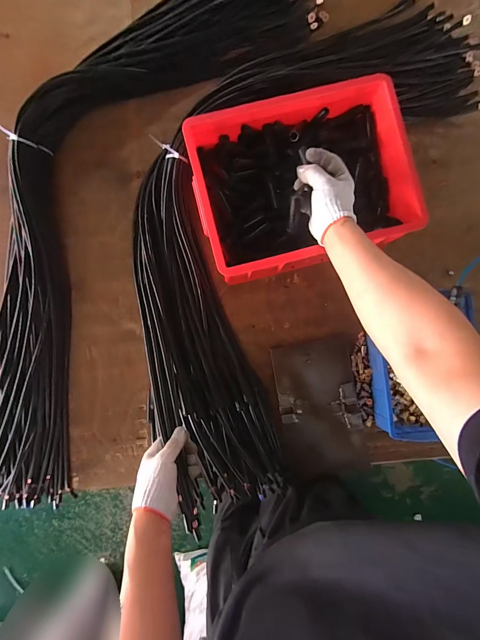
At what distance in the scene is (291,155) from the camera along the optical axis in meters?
0.607

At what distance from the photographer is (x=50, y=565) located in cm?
141.9

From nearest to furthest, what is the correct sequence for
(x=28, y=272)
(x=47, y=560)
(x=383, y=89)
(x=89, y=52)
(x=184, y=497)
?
(x=184, y=497) → (x=383, y=89) → (x=28, y=272) → (x=89, y=52) → (x=47, y=560)

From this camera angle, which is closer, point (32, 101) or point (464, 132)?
point (32, 101)

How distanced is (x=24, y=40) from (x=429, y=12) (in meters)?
0.973

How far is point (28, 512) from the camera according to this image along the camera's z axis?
55.30 inches

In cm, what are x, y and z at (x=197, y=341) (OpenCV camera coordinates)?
(-9.2, 4.6, 64.7)

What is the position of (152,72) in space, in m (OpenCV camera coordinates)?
(-0.199, -0.566, 0.690)

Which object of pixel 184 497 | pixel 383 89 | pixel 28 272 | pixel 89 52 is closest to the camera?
pixel 184 497

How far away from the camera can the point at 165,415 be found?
1.848 feet

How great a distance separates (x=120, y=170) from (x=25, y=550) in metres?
1.734

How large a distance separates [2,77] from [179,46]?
0.433 metres

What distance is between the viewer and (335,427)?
2.205 feet

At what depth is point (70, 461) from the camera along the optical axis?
676 millimetres

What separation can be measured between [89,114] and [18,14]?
0.328 m

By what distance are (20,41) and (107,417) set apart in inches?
36.25

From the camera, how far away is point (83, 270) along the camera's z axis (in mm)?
678

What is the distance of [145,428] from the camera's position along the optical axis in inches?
26.62

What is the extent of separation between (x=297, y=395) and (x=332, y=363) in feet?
0.352

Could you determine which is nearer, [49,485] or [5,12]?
[49,485]

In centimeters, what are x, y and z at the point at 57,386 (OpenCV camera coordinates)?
(-39.8, 14.5, 66.0)

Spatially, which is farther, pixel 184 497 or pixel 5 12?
pixel 5 12

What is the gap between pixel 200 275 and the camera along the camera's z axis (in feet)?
2.194
